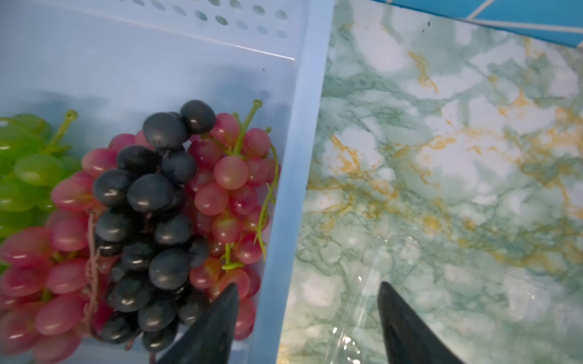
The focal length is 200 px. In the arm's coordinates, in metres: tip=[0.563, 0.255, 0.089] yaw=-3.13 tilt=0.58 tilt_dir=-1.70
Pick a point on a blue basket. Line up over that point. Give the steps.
Blue basket: pixel (116, 59)
Where the gripper would land: (296, 257)
Error right in the picture ≈ -0.142 m
Error up in the picture ≈ 0.141 m
Picture right, in the arm's axes = (cos(yaw), sin(yaw)) = (cos(-3.13), sin(-3.13)) = (-1.000, -0.012)
Picture up, in the arm's axes = (-sin(yaw), cos(yaw)) = (0.012, -1.000)
Move = error right × picture right + error up × picture up = -0.142 × (-1.000, -0.012) + 0.141 × (0.012, -1.000) = (0.144, -0.139) m
New position = tip + move = (0.563, 0.255) + (0.144, -0.139) = (0.707, 0.116) m
Distance to move = √(0.144² + (-0.139)²) = 0.200 m
Lined up before the move (within 0.02 m)? 0.200 ≥ 0.02, so no
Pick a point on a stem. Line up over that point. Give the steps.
Stem: pixel (243, 130)
Where the gripper would land: (296, 257)
Error right in the picture ≈ -0.037 m
Error up in the picture ≈ 0.083 m
Picture right, in the arm's axes = (cos(yaw), sin(yaw)) = (cos(-3.13), sin(-3.13)) = (-1.000, -0.012)
Picture up, in the arm's axes = (-sin(yaw), cos(yaw)) = (0.012, -1.000)
Move = error right × picture right + error up × picture up = -0.037 × (-1.000, -0.012) + 0.083 × (0.012, -1.000) = (0.038, -0.083) m
New position = tip + move = (0.563, 0.255) + (0.038, -0.083) = (0.601, 0.172) m
Distance to move = √(0.038² + (-0.083)²) = 0.091 m
Lined up before the move (within 0.02 m)? 0.091 ≥ 0.02, so no
